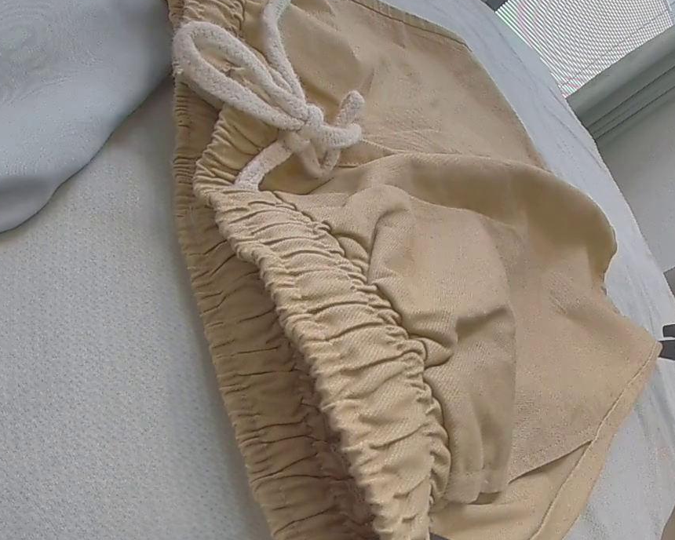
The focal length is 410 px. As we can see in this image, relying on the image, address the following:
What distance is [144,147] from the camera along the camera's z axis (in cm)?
15.2

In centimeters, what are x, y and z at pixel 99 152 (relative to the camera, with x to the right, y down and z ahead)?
(-8.6, -4.4, 13.8)

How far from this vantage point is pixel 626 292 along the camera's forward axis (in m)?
0.48

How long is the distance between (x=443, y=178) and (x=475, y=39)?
24.19 inches

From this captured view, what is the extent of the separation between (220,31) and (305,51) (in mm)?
76

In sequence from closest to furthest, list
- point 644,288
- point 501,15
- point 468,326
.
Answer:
1. point 468,326
2. point 644,288
3. point 501,15

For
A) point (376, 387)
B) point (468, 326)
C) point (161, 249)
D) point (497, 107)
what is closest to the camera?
point (376, 387)

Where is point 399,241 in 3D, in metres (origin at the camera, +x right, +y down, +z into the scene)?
(0.020, -0.009, 0.130)

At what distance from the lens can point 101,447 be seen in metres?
0.09

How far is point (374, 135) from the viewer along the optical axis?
0.25 meters

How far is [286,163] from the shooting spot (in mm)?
151

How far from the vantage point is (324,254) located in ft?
0.36

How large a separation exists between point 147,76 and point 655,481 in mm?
506

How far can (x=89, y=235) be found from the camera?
122 mm

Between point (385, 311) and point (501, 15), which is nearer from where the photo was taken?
point (385, 311)

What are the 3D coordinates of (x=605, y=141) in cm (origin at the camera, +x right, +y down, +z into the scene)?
(138.5, -73.0, 184.5)

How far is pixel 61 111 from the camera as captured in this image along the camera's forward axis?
0.12 metres

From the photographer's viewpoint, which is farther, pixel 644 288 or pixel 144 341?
pixel 644 288

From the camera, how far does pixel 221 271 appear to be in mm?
124

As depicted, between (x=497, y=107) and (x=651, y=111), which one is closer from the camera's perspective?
(x=497, y=107)

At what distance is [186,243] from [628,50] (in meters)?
2.17

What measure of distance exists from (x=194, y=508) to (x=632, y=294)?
61.0 cm

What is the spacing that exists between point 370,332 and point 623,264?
0.60 metres
